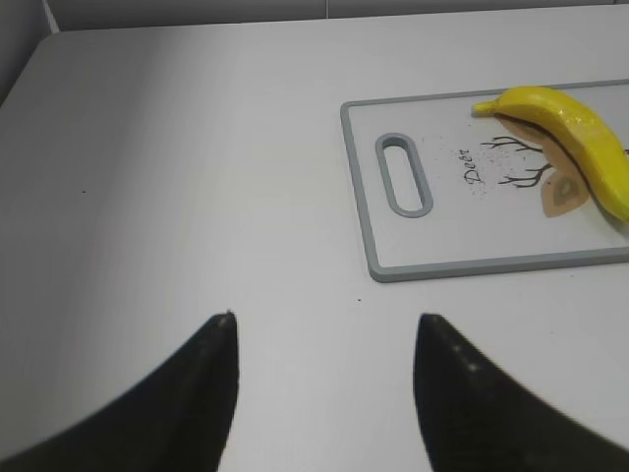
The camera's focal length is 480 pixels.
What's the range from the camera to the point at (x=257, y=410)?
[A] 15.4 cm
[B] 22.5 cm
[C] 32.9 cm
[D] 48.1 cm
[C]
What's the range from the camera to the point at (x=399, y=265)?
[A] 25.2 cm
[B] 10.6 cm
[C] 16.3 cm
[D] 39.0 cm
[D]
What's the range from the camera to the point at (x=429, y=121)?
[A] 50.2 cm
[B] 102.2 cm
[A]
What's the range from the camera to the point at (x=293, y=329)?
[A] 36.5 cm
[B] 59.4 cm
[A]
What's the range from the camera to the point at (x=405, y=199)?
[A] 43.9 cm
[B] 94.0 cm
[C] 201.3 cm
[A]
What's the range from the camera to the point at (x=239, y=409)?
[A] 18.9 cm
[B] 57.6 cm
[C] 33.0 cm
[C]
